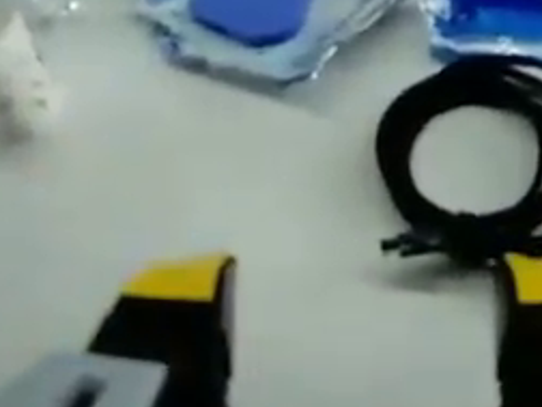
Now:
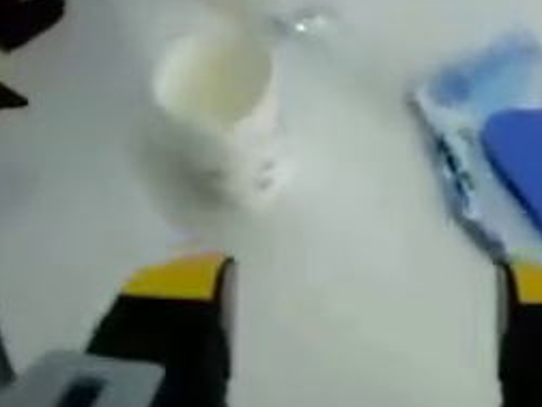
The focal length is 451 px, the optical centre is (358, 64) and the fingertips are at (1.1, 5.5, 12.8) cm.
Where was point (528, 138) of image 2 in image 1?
out of view
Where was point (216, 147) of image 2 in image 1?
out of view
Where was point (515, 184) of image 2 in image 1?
[215, 24]
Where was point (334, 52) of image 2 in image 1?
[88, 19]
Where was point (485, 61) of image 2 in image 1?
out of view
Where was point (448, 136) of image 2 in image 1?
[163, 19]
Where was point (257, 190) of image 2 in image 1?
[37, 109]
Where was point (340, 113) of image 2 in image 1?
[93, 47]
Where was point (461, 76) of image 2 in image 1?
out of view
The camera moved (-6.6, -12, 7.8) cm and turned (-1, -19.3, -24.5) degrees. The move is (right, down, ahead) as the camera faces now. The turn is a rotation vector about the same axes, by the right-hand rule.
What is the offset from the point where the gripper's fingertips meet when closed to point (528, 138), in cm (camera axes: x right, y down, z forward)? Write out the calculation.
Same point in image 1: out of view, so can't triangulate
Estimated depth ≈ 25.9 cm
Right of the camera ≈ 10.4 cm
Down from the camera ≈ 4.5 cm
Offset = (right, down, depth) - fingertips = (10.4, 4.5, 25.9) - (1.1, 5.5, 12.8) = (9.3, -1.0, 13.1) cm
Between the fingers? no
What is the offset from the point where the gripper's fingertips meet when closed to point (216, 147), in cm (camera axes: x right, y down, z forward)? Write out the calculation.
Same point in image 1: out of view, so can't triangulate
Estimated depth ≈ 20.9 cm
Right of the camera ≈ -6.9 cm
Down from the camera ≈ 4.0 cm
Offset = (right, down, depth) - fingertips = (-6.9, 4.0, 20.9) - (1.1, 5.5, 12.8) = (-8.0, -1.5, 8.1) cm
Between the fingers? no
